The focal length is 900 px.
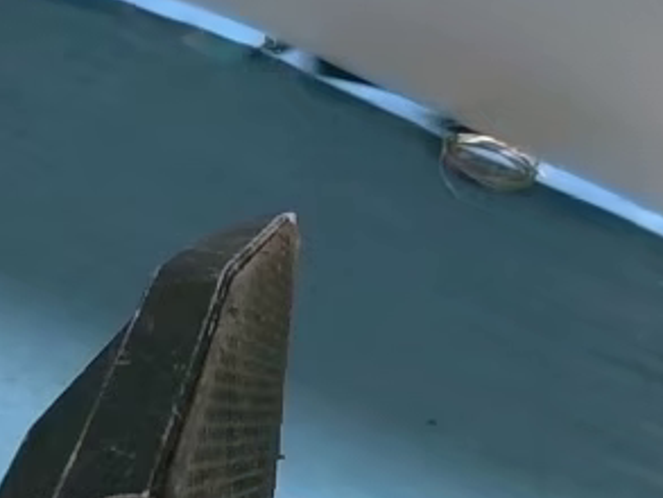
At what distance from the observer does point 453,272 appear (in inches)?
14.59

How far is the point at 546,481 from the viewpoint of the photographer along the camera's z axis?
11.28 inches

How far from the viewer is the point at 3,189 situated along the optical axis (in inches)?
13.06

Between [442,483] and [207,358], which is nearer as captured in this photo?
[207,358]

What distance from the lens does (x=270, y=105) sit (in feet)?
1.475

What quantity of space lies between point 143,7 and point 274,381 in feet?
1.420

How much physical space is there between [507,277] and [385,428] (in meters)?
0.120

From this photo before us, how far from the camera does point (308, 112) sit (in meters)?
0.457

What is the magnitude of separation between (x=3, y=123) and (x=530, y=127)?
0.247 metres

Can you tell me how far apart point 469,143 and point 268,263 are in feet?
1.245

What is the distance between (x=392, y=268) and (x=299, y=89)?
0.152 meters

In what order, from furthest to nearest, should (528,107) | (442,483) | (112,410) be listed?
(528,107) > (442,483) > (112,410)

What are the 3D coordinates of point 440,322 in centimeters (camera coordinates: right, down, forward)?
(4.1, 2.8, 34.0)

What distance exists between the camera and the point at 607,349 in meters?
0.356

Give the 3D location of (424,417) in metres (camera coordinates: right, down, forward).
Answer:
(0.030, 0.054, 0.295)

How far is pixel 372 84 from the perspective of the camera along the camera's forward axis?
0.481 meters

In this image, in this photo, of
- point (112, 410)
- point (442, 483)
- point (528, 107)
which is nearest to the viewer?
point (112, 410)

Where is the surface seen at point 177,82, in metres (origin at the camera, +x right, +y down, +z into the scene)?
(-0.075, -0.082, 0.442)

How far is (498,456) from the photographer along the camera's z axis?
11.39 inches

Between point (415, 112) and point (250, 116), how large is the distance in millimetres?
94

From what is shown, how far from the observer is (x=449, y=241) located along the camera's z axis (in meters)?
0.391

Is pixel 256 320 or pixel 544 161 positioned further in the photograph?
pixel 544 161

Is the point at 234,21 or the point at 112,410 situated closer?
the point at 112,410
